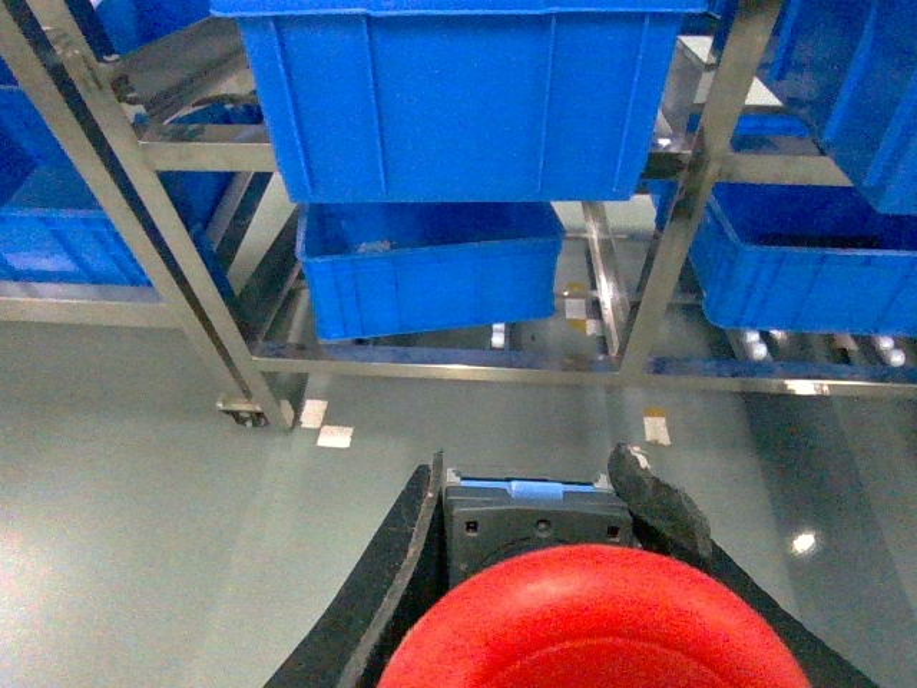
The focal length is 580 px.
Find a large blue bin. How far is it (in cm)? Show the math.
Location: (419, 99)
Edge pixels: (261, 101), (659, 101)
Apparent span = 659 - 261 = 398 px
Physical span ≈ 32.2 cm
Depth = focal length * physical span / apparent span = 580 * 32.2 / 398 = 46.9 cm
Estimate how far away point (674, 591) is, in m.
0.065
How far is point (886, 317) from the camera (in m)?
0.983
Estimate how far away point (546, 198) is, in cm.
52.4
